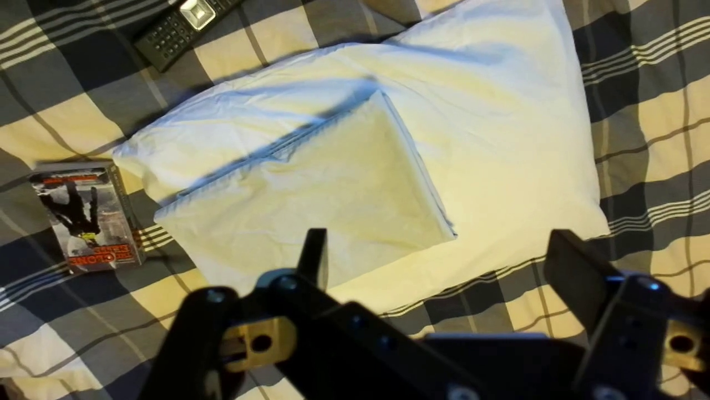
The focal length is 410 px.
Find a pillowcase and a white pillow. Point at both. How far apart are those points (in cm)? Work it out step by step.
Pillowcase: at (339, 179), depth ~ 56.2 cm
White pillow: at (477, 76), depth ~ 53.4 cm
Difference across the image ~ 22.6 cm
Depth difference = 56.2 - 53.4 = 2.8 cm
Total distance = sqrt(difference across the image**2 + depth difference**2) = sqrt(22.6**2 + 2.8**2) = 22.8 cm
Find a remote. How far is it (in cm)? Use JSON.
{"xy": [181, 25], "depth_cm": 51.8}
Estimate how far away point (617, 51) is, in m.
0.621
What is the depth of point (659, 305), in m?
0.105
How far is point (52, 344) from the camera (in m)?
0.700
